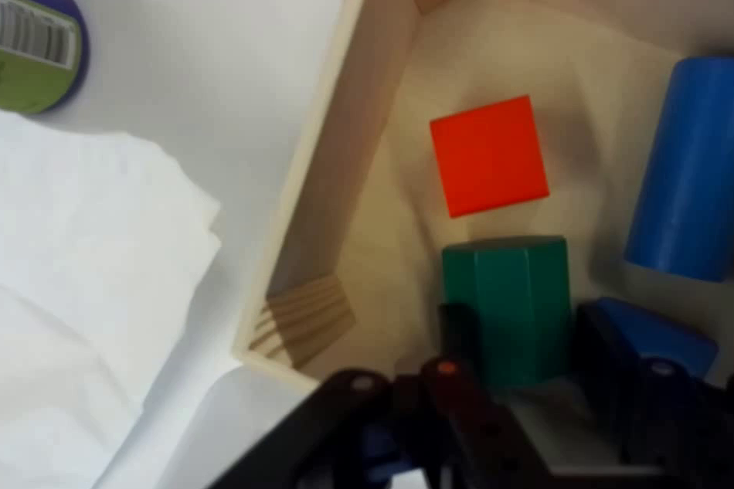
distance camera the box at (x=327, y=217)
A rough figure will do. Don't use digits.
nineteen centimetres
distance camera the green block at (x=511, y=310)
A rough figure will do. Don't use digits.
sixteen centimetres
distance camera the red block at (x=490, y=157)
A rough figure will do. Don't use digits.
seventeen centimetres
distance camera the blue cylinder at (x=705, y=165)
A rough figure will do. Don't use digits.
seventeen centimetres
